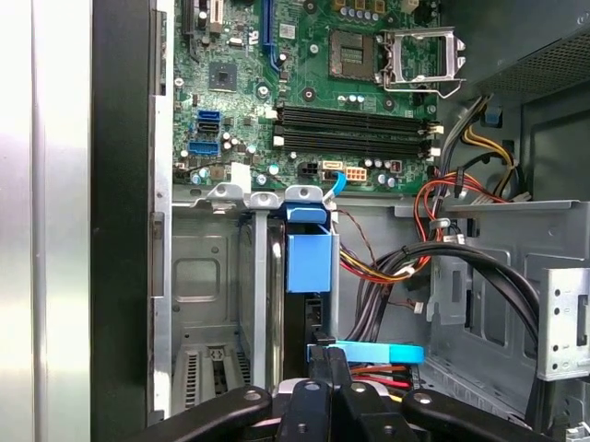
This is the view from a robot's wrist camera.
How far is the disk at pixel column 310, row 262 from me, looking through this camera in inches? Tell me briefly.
Roughly 6.7 inches from the viewpoint.
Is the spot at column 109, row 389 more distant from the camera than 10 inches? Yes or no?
no
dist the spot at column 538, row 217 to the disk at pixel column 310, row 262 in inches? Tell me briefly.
They're about 6.9 inches apart.
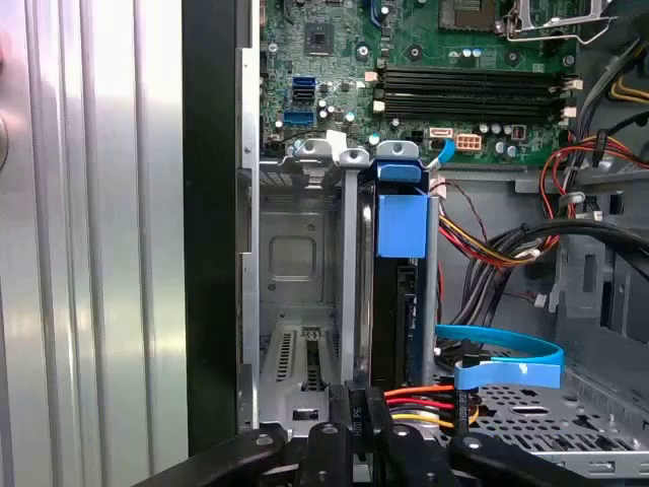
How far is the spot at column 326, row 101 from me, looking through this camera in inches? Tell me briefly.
Roughly 12.0 inches from the viewpoint.
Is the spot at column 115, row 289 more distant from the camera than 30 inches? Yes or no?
no
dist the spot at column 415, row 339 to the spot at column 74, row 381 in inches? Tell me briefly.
They're about 11.9 inches apart.
